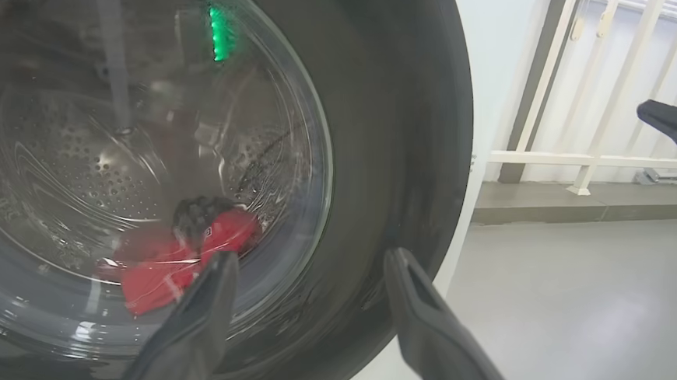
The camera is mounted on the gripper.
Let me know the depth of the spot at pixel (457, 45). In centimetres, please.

Looks like 23.6 centimetres.

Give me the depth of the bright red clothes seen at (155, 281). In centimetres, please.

Maybe 36.4 centimetres.

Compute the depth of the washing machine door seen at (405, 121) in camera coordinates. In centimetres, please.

Roughly 25.5 centimetres.

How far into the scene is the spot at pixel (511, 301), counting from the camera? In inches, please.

Maybe 39.6 inches.

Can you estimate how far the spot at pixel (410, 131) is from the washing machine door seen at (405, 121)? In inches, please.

It's about 0.3 inches.

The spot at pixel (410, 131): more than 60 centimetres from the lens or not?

no

